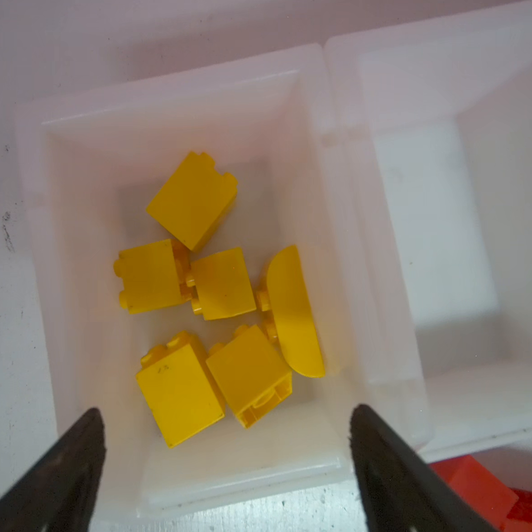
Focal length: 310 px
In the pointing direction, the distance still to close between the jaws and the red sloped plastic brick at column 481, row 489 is 25 millimeters.
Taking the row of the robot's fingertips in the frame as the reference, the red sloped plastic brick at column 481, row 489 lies below it.
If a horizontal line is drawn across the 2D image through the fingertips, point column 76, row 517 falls below it.
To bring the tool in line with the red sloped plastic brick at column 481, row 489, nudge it right.
